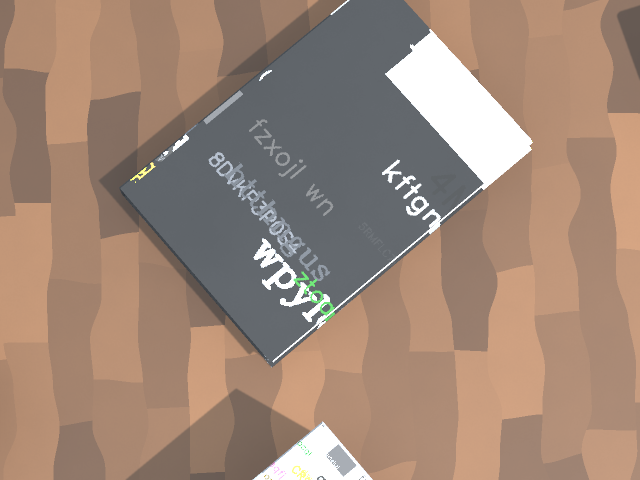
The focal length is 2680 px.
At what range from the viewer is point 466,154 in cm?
134.6

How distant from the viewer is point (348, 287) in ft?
4.367

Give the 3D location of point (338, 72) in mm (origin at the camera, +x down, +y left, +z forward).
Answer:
(-85, -9, 1358)

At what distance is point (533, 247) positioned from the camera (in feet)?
4.420

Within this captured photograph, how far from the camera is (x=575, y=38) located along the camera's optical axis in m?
1.373

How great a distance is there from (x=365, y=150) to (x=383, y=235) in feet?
0.148

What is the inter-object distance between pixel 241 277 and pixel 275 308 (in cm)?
2.3

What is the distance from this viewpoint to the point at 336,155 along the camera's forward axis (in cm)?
134.8

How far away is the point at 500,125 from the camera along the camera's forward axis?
53.09 inches

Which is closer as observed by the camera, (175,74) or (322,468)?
(322,468)

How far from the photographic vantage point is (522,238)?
4.424 feet

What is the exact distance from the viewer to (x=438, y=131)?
134.9 centimetres

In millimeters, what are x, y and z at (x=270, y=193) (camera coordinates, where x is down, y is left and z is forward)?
(-23, 25, 1344)

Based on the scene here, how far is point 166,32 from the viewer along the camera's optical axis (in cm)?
138.1

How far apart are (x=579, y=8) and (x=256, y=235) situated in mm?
205

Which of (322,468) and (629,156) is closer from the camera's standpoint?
(322,468)

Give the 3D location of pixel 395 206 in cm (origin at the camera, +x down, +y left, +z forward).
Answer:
(-1.7, -3.8, 134.0)

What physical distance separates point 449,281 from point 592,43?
0.476 feet

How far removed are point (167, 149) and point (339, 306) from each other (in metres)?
0.118
